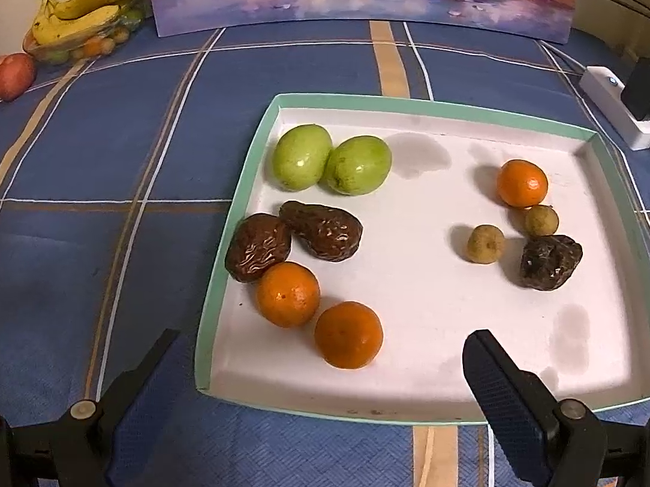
Is the small tan fruit at pixel [484, 247] closer to the image's right edge than to its left edge?
=> yes
A point one quarter of the way from the small tan fruit at pixel [484, 247] toward the dark shrivelled fruit at pixel [331, 233] lies on which side of the small tan fruit at pixel [484, 247], right or left?
=> left
